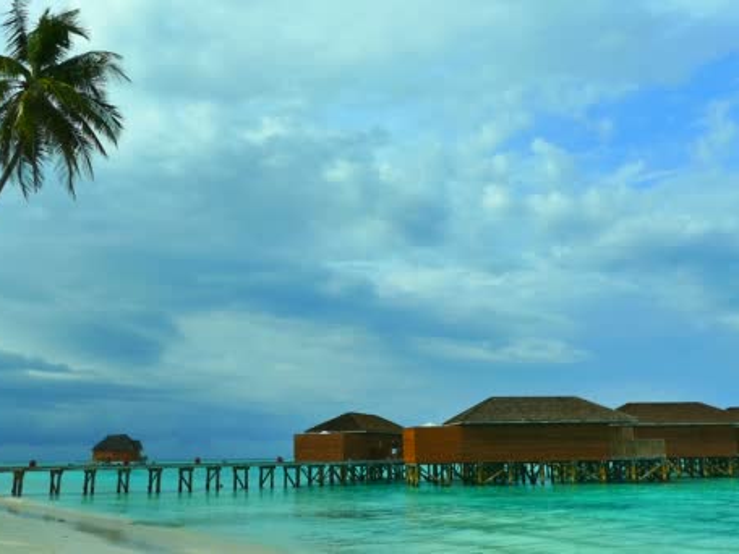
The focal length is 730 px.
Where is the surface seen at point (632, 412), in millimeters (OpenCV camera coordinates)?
(19417, 10004, 54454)

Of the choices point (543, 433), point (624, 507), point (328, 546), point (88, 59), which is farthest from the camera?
point (543, 433)

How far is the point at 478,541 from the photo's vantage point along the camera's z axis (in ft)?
70.9

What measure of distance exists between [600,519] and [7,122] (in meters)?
24.6

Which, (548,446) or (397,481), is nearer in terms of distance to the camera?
(548,446)

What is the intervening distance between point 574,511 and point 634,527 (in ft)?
18.9

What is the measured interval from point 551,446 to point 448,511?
15.8 metres

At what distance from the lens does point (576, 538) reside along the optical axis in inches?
888

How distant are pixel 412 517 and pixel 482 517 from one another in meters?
2.76

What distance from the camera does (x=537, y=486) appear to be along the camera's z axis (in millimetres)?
48044

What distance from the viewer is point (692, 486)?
1864 inches

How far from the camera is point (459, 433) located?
45.0 meters

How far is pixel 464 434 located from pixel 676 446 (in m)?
18.2

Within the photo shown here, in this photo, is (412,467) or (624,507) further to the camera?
(412,467)

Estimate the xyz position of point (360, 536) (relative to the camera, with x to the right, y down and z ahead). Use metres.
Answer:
(-0.29, 8.20, 22.88)

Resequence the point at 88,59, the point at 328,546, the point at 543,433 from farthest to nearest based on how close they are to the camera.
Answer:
the point at 543,433, the point at 328,546, the point at 88,59

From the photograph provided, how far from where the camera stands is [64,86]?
1500 centimetres

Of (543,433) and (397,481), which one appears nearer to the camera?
(543,433)

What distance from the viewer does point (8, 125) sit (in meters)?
15.3

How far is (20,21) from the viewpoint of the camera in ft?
52.4

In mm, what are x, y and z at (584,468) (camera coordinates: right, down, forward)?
(14537, 13036, 49878)

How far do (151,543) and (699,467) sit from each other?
156 feet

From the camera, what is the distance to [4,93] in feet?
51.1
